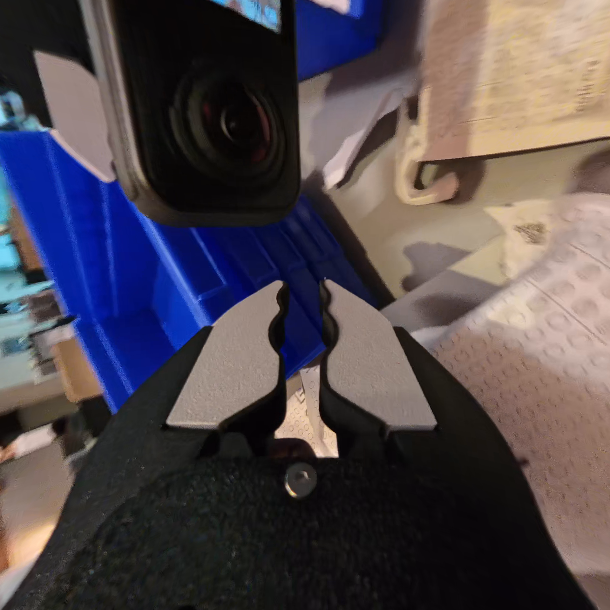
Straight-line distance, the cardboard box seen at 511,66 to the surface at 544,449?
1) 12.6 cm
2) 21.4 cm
2) 21.4 cm
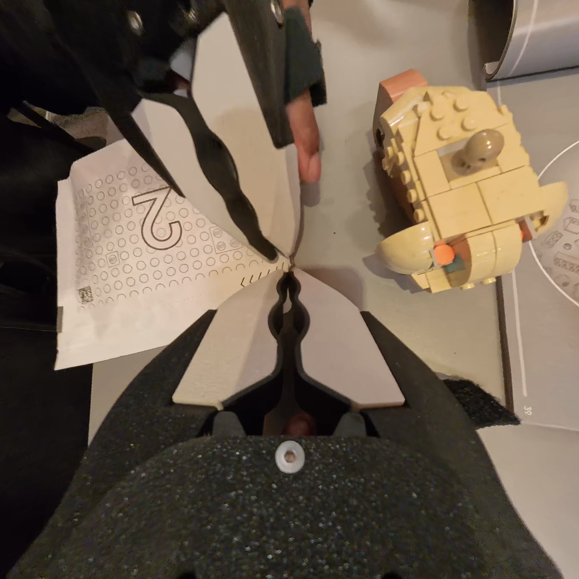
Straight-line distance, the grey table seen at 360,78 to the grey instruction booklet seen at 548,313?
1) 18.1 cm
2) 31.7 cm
1) 18.1 cm
